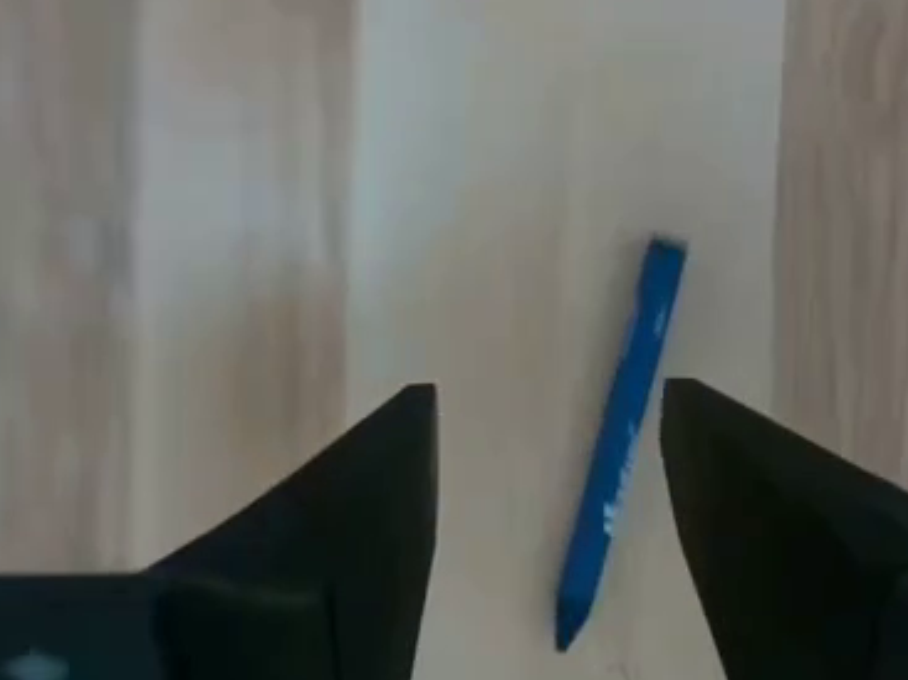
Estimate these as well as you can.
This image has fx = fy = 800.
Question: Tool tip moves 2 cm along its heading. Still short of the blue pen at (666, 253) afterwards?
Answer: yep

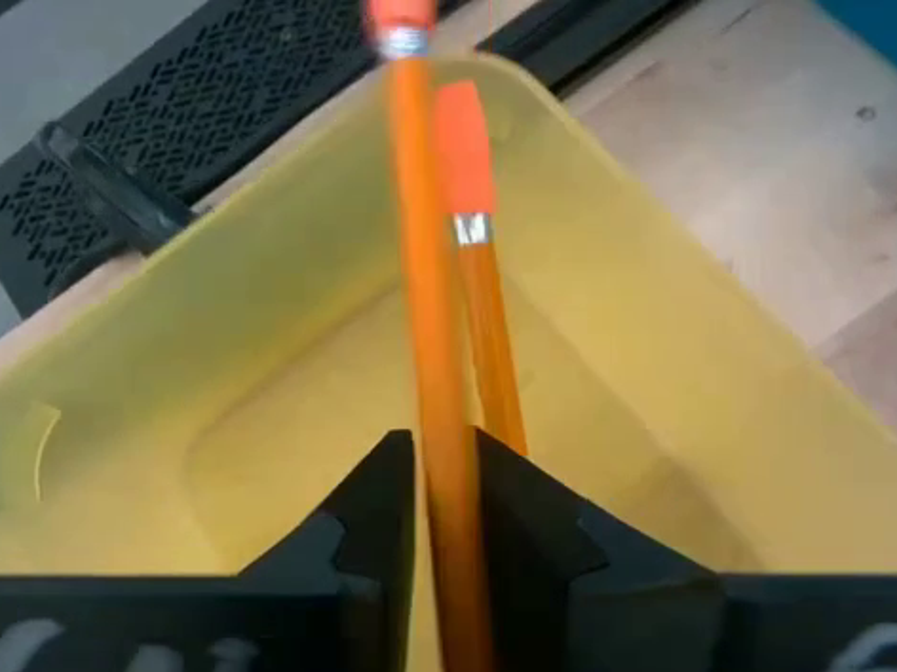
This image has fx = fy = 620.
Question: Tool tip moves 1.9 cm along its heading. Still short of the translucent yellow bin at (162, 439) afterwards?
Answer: yep

